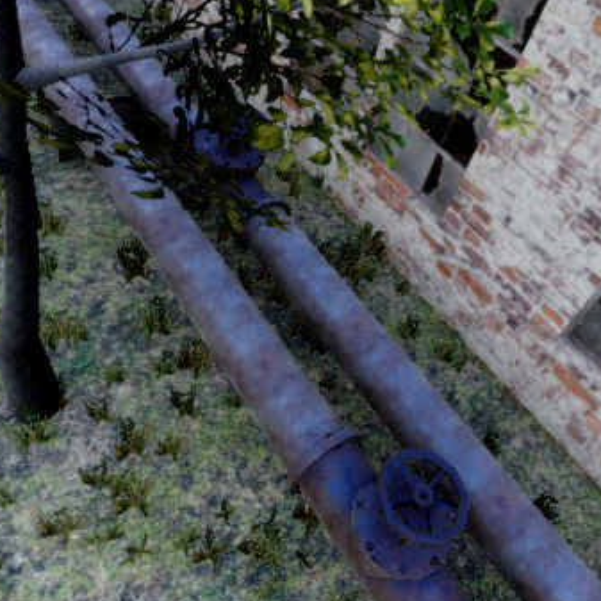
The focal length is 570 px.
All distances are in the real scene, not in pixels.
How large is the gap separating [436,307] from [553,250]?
2.17 metres

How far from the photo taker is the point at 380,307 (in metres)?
7.63

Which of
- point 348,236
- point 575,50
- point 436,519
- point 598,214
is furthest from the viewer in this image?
point 348,236

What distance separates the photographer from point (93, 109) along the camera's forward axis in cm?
707

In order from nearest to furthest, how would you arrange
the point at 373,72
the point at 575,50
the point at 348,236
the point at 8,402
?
1. the point at 373,72
2. the point at 575,50
3. the point at 8,402
4. the point at 348,236

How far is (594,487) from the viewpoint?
645 cm

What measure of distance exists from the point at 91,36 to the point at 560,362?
804 centimetres

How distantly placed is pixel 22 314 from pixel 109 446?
1705 mm

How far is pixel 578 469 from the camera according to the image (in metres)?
6.56

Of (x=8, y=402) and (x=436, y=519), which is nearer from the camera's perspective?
(x=436, y=519)

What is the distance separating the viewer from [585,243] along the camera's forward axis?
18.1ft

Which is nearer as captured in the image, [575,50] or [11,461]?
[575,50]

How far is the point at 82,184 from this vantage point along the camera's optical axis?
8076 mm

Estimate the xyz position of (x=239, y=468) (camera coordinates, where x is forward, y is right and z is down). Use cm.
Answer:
(592, -54, 160)

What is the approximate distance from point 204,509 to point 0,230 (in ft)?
13.8

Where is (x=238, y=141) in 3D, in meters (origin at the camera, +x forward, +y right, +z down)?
(6.47, -0.68, -1.83)

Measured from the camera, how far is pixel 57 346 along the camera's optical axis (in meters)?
6.43

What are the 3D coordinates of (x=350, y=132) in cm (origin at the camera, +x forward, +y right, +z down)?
(822, 77, -250)

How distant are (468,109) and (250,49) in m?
9.15

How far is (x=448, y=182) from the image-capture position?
9721 millimetres

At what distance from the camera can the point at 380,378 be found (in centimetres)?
540

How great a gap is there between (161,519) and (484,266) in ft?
14.3

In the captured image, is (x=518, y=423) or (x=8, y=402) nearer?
(x=8, y=402)
